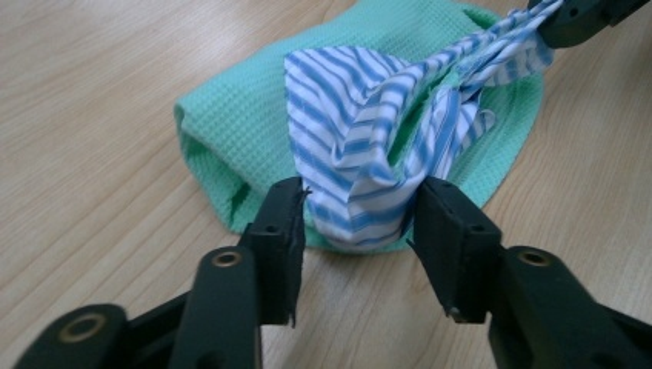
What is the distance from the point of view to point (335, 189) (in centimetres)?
10.4

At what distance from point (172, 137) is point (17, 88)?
97 millimetres

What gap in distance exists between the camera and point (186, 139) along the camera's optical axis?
0.13 m

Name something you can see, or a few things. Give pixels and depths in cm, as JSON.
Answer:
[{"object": "green cloth", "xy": [248, 116], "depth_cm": 12.9}, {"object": "striped cloth", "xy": [369, 146], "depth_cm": 9.9}]

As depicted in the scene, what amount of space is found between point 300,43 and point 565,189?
13.8 centimetres

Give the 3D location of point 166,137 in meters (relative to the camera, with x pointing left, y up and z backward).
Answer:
(0.078, 0.023, -0.163)

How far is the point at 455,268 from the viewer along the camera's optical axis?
0.239 feet

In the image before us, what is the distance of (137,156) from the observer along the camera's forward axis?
0.16 m

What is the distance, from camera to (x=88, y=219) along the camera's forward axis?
14.2 centimetres

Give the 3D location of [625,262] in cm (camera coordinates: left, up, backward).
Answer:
(-12.1, -3.1, -13.4)

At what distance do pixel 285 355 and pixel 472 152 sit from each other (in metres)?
0.12

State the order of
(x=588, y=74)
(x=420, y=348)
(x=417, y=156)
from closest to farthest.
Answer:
(x=417, y=156), (x=420, y=348), (x=588, y=74)

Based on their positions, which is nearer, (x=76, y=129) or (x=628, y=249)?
(x=628, y=249)

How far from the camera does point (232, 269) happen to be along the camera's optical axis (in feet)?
0.22

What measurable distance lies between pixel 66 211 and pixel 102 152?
3.1cm

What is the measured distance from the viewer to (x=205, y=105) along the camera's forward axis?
0.13 metres

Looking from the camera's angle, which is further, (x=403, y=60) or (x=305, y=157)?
(x=403, y=60)

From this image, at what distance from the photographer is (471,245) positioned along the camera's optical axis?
0.230ft
